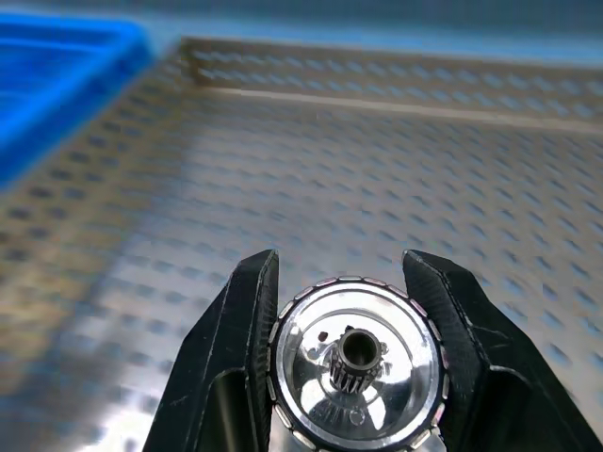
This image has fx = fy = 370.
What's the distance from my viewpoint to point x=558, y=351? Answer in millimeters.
152 mm.
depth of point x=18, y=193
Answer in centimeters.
18.3 cm.
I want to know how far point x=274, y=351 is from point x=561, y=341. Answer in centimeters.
14.2 cm.
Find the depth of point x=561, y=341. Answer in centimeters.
15.5 cm.
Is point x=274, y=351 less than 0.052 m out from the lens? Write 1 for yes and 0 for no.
0
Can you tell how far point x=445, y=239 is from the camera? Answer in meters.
0.192 m.
